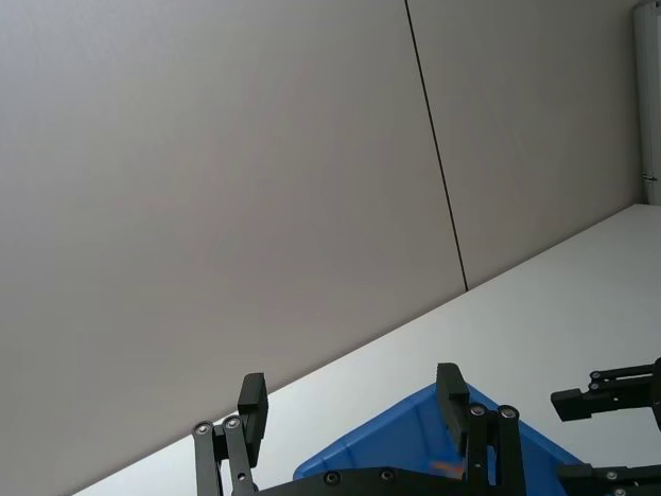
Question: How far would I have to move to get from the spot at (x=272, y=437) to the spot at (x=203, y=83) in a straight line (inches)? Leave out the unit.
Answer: 16.6

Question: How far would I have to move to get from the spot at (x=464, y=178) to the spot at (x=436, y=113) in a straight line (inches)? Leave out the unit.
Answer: 4.3

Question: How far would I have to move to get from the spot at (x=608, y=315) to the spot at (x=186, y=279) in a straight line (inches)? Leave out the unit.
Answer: 20.8

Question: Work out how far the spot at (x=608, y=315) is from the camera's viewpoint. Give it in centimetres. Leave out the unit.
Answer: 52.3

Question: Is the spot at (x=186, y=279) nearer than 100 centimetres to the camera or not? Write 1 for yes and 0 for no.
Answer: 1

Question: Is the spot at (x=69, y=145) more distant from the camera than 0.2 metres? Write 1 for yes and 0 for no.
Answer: 1

